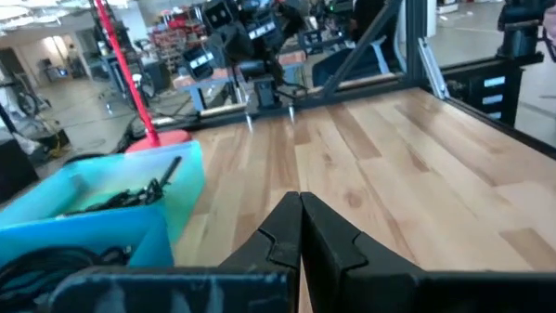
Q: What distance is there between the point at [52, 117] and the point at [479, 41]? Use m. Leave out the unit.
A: 5.70
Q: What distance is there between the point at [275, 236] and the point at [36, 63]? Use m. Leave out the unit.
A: 5.76
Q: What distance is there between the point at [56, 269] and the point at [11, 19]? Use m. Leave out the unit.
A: 5.48
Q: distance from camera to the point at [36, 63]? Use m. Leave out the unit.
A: 4.37
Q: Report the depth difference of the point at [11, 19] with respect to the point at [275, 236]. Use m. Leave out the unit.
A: 4.01
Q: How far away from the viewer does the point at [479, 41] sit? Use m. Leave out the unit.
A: 3.33
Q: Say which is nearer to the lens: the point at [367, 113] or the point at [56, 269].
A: point at [56, 269]
